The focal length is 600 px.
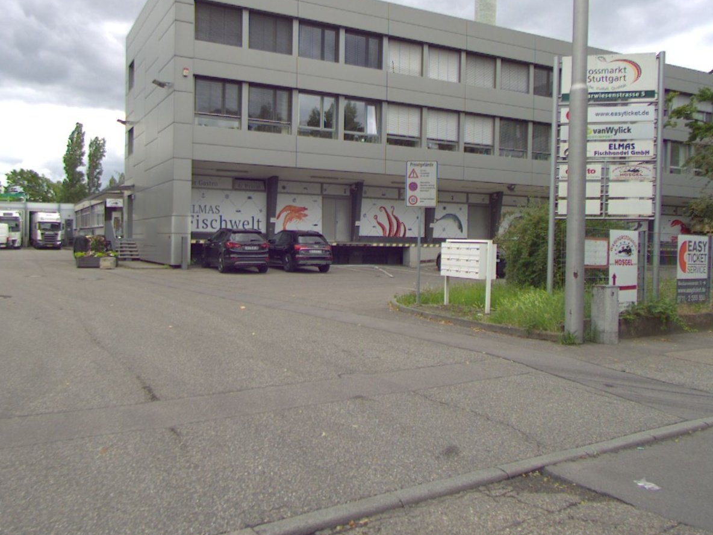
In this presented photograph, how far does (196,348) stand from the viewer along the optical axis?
8085mm

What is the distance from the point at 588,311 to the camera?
1052 cm

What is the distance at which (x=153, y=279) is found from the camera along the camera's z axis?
18595 mm

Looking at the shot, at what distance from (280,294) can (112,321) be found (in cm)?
552

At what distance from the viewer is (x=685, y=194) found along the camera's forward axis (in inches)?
1685

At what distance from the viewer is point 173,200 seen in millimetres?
23882

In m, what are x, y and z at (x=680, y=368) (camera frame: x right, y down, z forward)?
(4.28, 1.29, 8.64)

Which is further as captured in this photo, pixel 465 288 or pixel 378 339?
pixel 465 288

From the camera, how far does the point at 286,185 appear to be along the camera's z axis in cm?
2996

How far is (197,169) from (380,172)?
8999 millimetres

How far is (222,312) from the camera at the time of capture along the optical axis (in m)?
11.6

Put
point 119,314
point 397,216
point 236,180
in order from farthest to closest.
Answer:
point 397,216 → point 236,180 → point 119,314

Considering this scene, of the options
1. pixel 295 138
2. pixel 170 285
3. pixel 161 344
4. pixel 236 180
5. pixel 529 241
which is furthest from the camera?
pixel 236 180

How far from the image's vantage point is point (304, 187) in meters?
30.5

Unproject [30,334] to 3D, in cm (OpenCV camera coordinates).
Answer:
(-495, 99, 859)

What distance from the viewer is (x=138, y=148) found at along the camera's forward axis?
99.1 feet

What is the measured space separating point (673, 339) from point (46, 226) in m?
64.6

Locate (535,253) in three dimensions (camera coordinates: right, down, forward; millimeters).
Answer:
(4322, -328, 15308)

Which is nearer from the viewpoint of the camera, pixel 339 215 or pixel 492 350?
pixel 492 350

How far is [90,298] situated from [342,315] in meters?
6.12

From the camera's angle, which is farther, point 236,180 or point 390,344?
point 236,180

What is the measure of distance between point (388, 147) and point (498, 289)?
56.5 feet

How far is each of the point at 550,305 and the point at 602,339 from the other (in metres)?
0.93
